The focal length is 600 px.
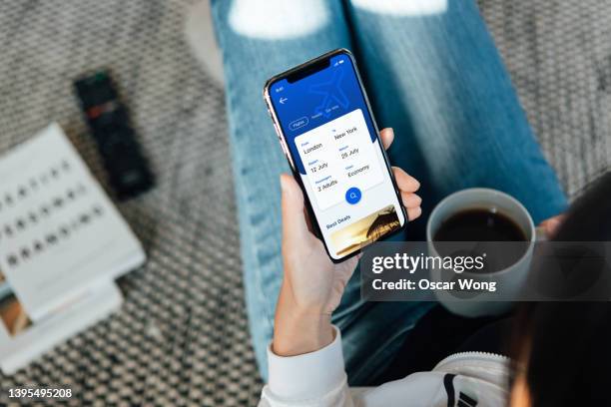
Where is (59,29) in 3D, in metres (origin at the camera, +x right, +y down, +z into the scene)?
(-0.44, -0.31, 1.07)

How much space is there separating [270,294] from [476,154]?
264mm

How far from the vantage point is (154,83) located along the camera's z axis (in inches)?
41.0

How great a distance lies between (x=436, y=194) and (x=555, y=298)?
30cm

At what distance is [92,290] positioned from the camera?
907mm

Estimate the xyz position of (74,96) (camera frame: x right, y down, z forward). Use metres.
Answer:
(-0.40, -0.18, 1.03)

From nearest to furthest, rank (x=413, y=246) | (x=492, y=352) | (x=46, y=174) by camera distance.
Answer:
(x=492, y=352) < (x=413, y=246) < (x=46, y=174)

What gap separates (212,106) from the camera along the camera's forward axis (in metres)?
1.03

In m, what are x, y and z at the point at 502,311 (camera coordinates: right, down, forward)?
(0.18, 0.10, 0.54)

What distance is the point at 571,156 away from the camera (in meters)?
0.93

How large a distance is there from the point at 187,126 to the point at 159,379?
415 mm

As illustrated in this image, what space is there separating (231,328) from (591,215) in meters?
0.66

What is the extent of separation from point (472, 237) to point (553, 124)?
1.73 ft

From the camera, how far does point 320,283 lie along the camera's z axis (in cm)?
54

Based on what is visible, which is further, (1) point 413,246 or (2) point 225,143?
(2) point 225,143

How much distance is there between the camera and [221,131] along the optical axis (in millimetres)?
1019

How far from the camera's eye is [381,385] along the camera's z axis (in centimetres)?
54

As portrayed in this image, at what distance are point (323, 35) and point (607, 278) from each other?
0.40 meters

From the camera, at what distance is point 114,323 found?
0.91 meters

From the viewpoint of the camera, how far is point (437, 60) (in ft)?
2.10

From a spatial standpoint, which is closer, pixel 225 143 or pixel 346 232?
pixel 346 232

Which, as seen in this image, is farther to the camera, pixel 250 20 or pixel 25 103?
pixel 25 103

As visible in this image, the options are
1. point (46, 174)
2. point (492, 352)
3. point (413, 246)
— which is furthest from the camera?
point (46, 174)
